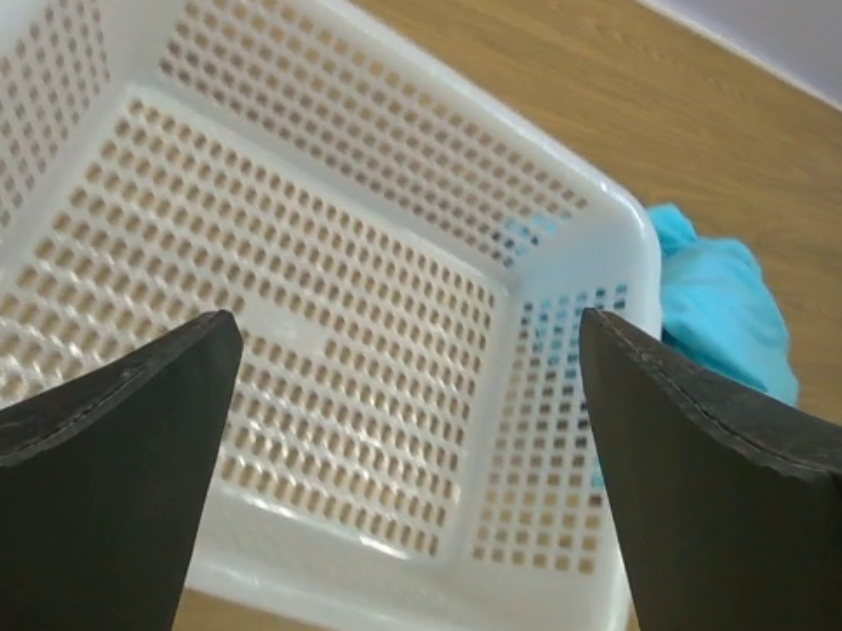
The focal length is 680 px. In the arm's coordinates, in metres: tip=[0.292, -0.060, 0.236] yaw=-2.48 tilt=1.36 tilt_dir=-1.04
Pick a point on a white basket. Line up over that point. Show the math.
White basket: at (153, 131)
Spot straight below the gripper: (173, 452)
Offset right in the picture ≈ -0.037 m
Offset up in the picture ≈ 0.169 m
Picture right, in the arm's axes = (cos(yaw), sin(yaw)) = (cos(-2.48), sin(-2.48)) = (-0.789, -0.614)
Picture up, in the arm's axes = (-sin(yaw), cos(yaw)) = (0.614, -0.789)
Move = offset right × picture right + offset up × picture up = -0.037 × (-0.789, -0.614) + 0.169 × (0.614, -0.789) = (0.133, -0.111) m
Goal = tip + move = (0.292, -0.060) + (0.133, -0.111) = (0.425, -0.171) m
Distance to move = √(0.133² + (-0.111)²) = 0.173 m
Lined up already (within 0.02 m)? 0.173 ≥ 0.02, so no
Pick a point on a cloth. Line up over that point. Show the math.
Cloth: at (721, 317)
Spot straight below the gripper: (173, 452)
Offset right in the picture ≈ 0.319 m
Offset up in the picture ≈ 0.099 m
Picture right, in the arm's axes = (cos(yaw), sin(yaw)) = (cos(-2.48), sin(-2.48)) = (-0.789, -0.614)
Picture up, in the arm's axes = (-sin(yaw), cos(yaw)) = (0.614, -0.789)
Move = offset right × picture right + offset up × picture up = 0.319 × (-0.789, -0.614) + 0.099 × (0.614, -0.789) = (-0.191, -0.274) m
Goal = tip + move = (0.292, -0.060) + (-0.191, -0.274) = (0.101, -0.334) m
Distance to move = √((-0.191)² + (-0.274)²) = 0.334 m
Lined up already (within 0.02 m)? 0.334 ≥ 0.02, so no
